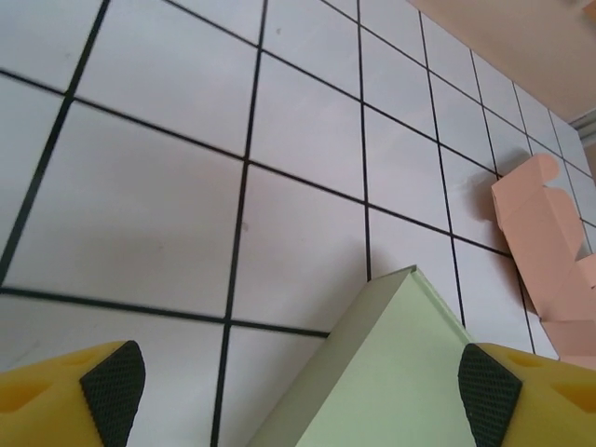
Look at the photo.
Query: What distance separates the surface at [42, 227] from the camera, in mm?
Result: Maybe 161 millimeters.
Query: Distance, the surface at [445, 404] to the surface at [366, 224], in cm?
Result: It's about 12.5 centimeters.
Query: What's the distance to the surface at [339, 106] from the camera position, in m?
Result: Roughly 0.302 meters.
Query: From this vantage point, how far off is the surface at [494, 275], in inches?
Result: It's about 13.5 inches away.
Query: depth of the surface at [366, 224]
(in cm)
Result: The surface at [366, 224] sits about 27.2 centimeters away.
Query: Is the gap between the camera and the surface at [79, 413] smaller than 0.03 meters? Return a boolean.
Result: false
